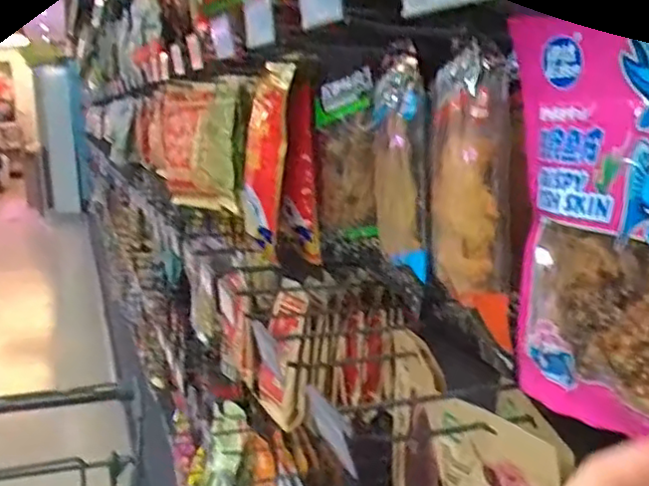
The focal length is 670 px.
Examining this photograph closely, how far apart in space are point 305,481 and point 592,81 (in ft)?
2.832

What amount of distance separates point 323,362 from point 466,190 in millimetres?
570

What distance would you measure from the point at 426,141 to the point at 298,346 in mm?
482

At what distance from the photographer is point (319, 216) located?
907 millimetres

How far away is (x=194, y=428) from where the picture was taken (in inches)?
74.97

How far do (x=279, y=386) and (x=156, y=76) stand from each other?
3.960ft

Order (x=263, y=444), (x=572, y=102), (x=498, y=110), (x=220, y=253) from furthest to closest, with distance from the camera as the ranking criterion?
(x=220, y=253) → (x=263, y=444) → (x=498, y=110) → (x=572, y=102)

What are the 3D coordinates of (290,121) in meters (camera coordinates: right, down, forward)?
(-0.045, -0.159, 0.874)

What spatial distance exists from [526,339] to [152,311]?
2.046m

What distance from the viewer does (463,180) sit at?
0.503 meters

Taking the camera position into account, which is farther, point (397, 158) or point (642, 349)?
point (397, 158)

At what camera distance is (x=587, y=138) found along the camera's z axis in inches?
15.29

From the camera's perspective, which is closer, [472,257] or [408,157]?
[472,257]

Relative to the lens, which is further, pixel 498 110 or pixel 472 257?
pixel 472 257

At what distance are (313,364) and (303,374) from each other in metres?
0.022

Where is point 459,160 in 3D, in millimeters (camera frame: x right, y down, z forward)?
(103, -62, 507)

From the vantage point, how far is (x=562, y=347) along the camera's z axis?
1.346 feet

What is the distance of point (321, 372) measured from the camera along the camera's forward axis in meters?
1.014

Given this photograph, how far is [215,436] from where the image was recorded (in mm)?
1230

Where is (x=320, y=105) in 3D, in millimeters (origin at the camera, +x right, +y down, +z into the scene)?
(-6, -181, 874)

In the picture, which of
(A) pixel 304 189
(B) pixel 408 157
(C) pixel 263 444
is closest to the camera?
(B) pixel 408 157

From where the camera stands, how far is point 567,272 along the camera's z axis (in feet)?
1.319

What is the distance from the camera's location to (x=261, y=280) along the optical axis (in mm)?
1087
